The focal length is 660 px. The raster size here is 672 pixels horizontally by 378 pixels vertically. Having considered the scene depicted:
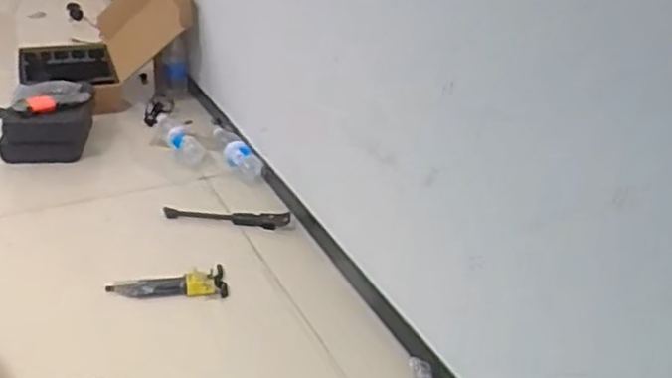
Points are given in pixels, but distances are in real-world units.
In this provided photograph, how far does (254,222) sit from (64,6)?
1.70 metres

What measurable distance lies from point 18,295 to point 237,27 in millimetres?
1055

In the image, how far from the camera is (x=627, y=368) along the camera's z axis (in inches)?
30.59

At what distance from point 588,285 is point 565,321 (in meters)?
0.06

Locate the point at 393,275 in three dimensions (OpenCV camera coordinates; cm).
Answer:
(9.4, 14.1, 107.4)

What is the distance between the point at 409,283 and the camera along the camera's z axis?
1052 mm

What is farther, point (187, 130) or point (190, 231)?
point (187, 130)

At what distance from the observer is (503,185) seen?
33.85 inches

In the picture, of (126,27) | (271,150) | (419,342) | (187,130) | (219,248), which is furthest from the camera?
(126,27)

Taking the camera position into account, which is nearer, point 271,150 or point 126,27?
point 271,150

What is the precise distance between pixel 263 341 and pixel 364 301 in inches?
7.18

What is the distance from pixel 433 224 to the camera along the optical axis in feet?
3.24

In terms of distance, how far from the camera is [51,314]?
3.730 ft

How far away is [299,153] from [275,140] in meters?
0.11

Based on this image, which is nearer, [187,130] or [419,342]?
[419,342]

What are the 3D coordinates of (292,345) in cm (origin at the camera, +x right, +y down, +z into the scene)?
(-7.2, 26.0, 109.0)

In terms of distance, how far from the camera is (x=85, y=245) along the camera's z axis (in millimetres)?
1316

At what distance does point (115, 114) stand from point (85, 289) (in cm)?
75.1

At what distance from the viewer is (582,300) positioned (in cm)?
81.2

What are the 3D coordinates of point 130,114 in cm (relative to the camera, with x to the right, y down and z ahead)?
(-57.7, -20.8, 184.3)

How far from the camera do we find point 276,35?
182.7 centimetres

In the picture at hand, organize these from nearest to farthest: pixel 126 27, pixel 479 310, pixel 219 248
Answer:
pixel 479 310
pixel 219 248
pixel 126 27

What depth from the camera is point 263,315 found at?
3.749 ft
